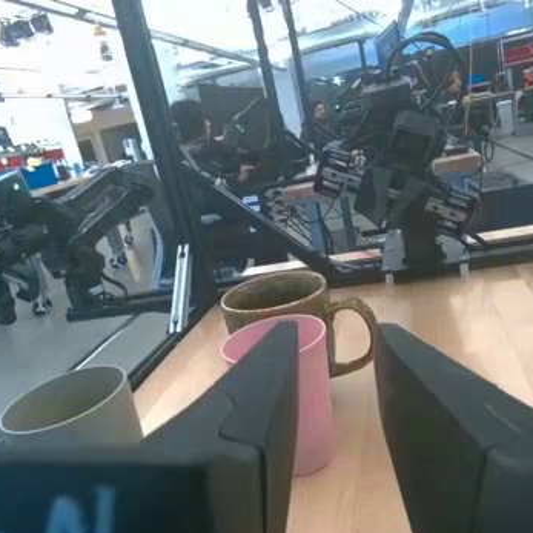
Input: Looking through the camera, which side of the pink cup does the mug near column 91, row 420 sit on, right or left?
Output: left
Input: If a laser dot intended for the pink cup fell on the mug, would the dot be off to the left or right of where it should be?
Output: left
